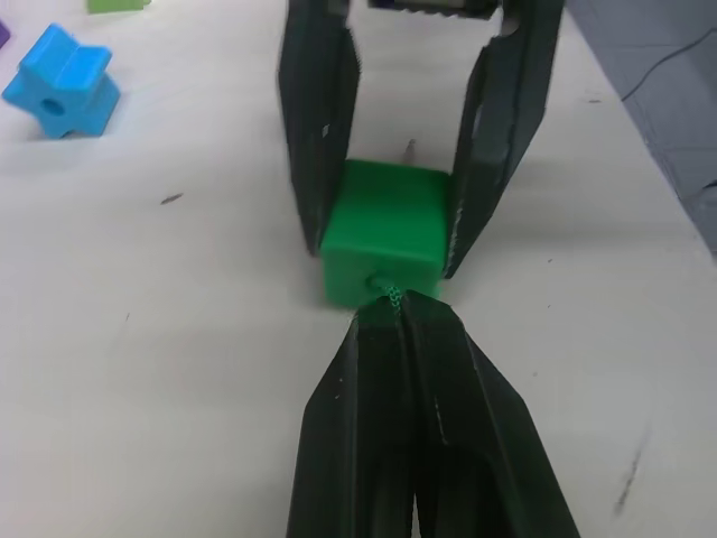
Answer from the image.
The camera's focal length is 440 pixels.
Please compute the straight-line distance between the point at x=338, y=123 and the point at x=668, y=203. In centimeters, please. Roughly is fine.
11
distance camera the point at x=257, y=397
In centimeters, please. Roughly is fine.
11
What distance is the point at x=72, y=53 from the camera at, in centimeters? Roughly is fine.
17
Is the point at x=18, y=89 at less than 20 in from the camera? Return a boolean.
True
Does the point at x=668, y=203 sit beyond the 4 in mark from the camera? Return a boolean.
True
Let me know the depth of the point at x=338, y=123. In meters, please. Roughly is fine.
0.10
